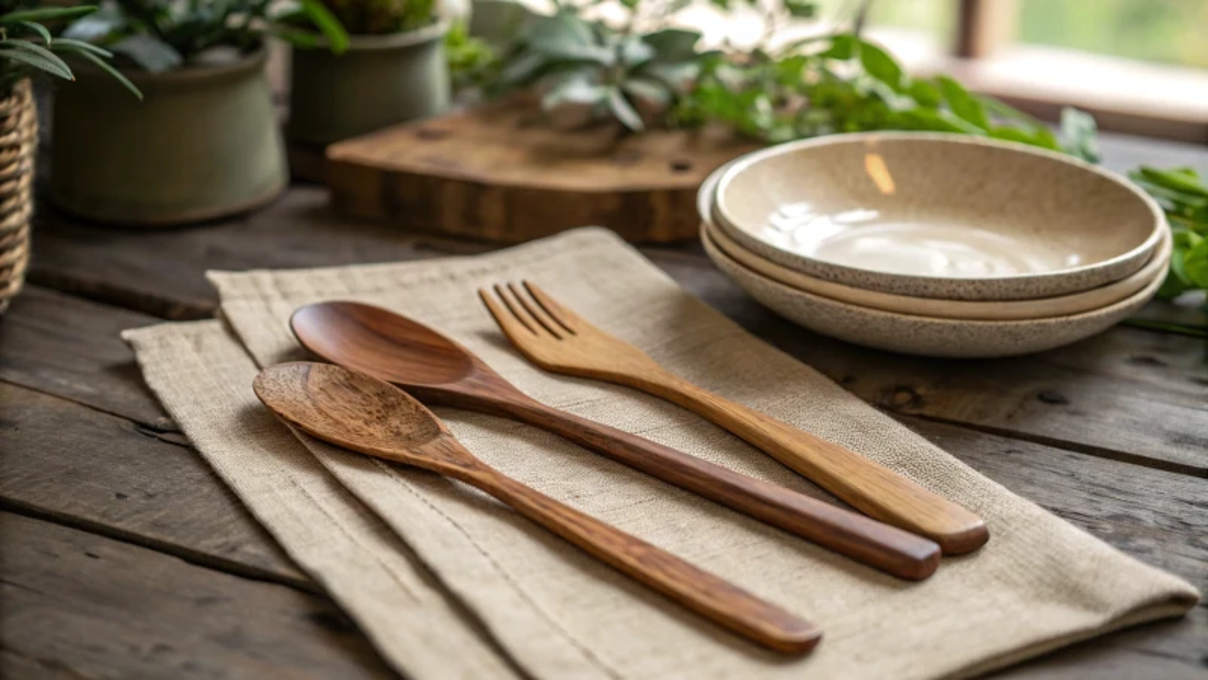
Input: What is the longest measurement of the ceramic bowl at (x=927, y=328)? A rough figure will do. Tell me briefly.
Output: Looks like 15 cm.
